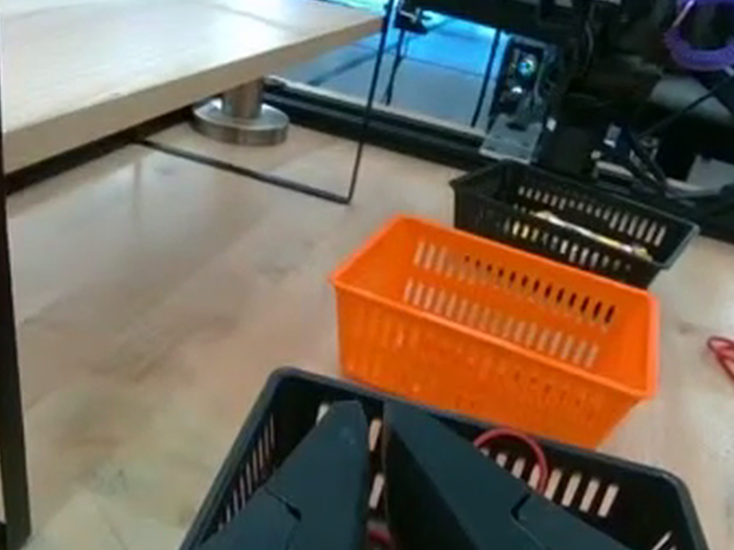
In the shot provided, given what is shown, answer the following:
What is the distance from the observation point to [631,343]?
0.378 m

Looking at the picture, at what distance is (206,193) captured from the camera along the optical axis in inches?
21.77

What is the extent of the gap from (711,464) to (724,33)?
26.7 centimetres

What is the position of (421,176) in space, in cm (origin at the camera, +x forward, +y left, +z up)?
(69.5, -5.1, 9.5)

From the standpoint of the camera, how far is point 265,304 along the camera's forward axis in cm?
42.2

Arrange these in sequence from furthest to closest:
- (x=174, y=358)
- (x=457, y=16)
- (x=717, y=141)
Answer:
(x=457, y=16), (x=717, y=141), (x=174, y=358)

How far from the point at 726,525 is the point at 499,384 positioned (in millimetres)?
123

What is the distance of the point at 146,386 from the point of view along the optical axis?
332mm

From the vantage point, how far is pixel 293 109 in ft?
2.519

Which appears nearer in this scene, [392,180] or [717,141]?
[392,180]

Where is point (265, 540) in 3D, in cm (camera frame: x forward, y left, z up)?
(6.2, 0.9, -2.4)

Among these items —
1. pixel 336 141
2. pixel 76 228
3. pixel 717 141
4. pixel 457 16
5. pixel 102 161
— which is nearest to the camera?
pixel 76 228

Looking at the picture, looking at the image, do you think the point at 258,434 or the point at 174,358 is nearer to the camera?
the point at 258,434

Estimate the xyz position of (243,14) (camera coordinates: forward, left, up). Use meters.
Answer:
(0.420, 0.075, 0.156)

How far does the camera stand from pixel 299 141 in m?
0.715

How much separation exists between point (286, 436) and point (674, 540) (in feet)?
0.465

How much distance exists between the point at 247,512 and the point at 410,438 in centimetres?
2.8

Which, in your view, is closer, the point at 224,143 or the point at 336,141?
the point at 224,143

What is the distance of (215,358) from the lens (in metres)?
0.364

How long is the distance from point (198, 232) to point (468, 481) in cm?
43.6

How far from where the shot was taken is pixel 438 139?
76.3 centimetres

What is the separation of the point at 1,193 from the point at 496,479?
0.514 ft

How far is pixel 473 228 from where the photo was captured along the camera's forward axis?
51.0 centimetres
